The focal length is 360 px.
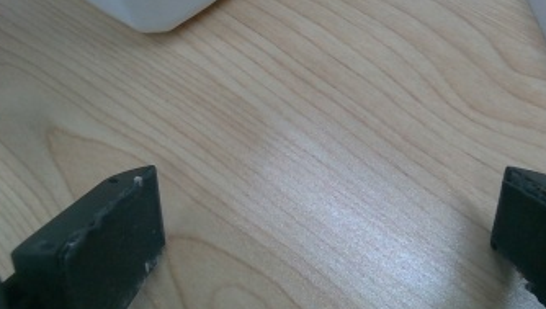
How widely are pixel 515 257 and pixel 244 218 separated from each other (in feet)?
0.22

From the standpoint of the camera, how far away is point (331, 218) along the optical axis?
10.0cm

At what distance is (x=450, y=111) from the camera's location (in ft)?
0.37

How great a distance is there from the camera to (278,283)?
0.09 m

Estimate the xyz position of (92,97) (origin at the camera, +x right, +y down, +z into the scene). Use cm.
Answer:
(-6.2, -2.0, 12.6)

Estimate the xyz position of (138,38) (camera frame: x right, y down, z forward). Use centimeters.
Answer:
(-5.1, -4.4, 13.8)

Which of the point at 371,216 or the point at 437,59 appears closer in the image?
the point at 371,216

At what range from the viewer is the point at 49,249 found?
56mm

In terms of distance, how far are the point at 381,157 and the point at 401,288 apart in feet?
0.13

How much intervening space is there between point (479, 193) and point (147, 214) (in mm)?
91

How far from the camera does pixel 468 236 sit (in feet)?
0.31

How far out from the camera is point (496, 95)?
0.12 metres

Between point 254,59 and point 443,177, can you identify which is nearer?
point 443,177

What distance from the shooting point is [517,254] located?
7.4cm

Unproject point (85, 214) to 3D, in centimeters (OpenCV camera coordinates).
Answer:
(-3.3, 1.1, 6.5)

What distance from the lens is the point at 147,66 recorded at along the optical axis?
0.430 ft

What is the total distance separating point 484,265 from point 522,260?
0.065 ft

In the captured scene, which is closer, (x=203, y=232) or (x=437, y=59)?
(x=203, y=232)

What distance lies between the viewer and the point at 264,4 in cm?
14.3

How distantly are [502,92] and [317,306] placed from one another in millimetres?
94
